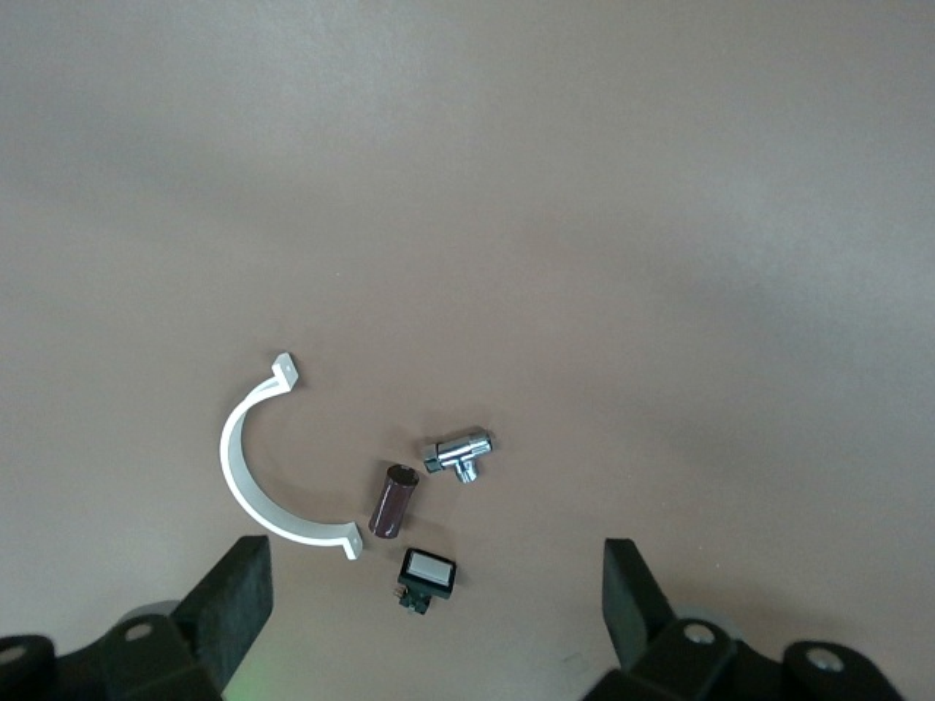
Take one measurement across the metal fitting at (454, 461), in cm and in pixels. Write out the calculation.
Physical span ≈ 5.1 cm
Opposite edges: (427, 469), (485, 454)
Apparent span = √((485 − 427)² + (469 − 454)²) = 60 px
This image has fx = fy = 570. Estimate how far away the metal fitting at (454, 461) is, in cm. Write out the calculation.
Depth = focal length × physical span ÷ apparent span = 570 × 5.1 ÷ 60 = 48.5 cm
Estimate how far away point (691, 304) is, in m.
0.44
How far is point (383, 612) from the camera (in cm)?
56.7
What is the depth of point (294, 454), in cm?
51.2
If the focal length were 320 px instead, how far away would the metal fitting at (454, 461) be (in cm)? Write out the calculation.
Depth = focal length × physical span ÷ apparent span = 320 × 5.1 ÷ 60 = 27.2 cm
